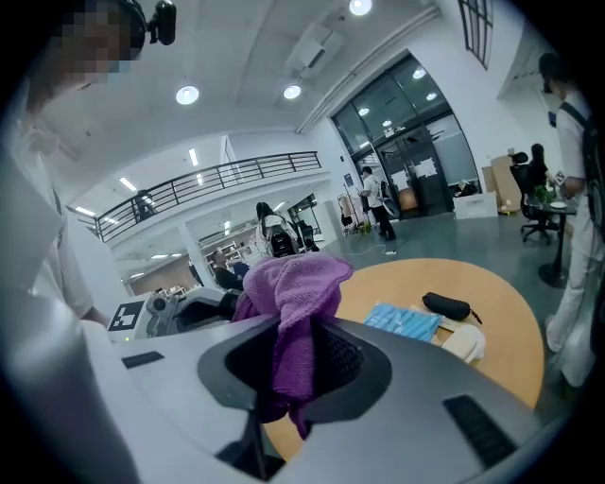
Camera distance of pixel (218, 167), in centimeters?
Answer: 366.9 cm
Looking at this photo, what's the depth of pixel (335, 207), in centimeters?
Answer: 526.9 cm
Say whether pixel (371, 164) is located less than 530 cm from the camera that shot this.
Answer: yep
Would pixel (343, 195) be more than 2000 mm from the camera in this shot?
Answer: yep
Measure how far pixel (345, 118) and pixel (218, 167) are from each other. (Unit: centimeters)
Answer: 440.2 cm
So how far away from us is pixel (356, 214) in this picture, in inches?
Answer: 172.5 in
